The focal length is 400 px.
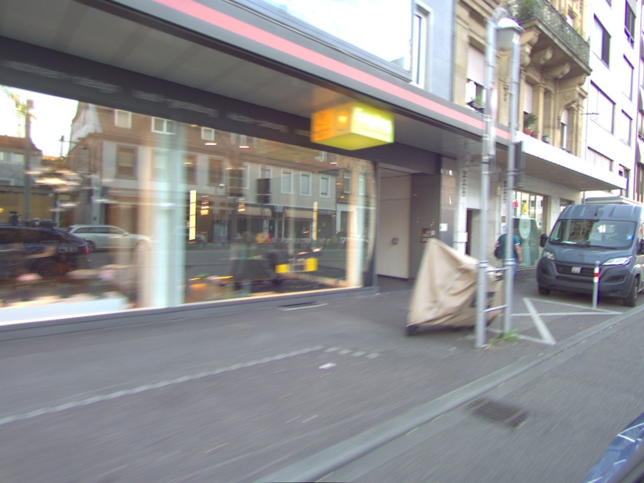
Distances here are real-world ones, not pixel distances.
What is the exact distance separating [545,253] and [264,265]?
750 cm

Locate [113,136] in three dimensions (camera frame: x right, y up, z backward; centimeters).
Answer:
(-400, 193, -752)

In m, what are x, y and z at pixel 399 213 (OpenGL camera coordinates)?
(2.36, 0.81, -12.27)

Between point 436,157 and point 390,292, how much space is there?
3.75 meters

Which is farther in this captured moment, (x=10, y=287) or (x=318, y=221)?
(x=318, y=221)

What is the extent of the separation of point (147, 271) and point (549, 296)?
30.8ft

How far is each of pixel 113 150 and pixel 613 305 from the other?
11788mm

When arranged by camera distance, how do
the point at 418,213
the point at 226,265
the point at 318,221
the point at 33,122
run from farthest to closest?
1. the point at 318,221
2. the point at 418,213
3. the point at 226,265
4. the point at 33,122

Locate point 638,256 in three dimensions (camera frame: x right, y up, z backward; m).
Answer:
(7.23, -0.32, -9.38)

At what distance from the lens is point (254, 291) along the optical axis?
8317 millimetres

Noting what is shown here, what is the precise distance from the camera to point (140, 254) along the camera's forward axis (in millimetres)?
6580

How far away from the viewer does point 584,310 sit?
27.3ft

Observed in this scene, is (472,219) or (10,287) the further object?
(472,219)

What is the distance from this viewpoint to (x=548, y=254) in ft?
35.6

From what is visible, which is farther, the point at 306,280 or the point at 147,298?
the point at 306,280

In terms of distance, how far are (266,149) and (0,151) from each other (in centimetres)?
650

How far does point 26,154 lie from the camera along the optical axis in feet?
31.9

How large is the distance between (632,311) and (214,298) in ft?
27.7

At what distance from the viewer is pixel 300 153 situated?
8.89 metres

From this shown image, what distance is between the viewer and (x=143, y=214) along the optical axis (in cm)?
632

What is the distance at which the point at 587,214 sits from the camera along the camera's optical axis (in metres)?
10.7

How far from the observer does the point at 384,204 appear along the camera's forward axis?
41.6ft

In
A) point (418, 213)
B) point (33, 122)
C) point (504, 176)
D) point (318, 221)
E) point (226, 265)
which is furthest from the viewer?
point (318, 221)
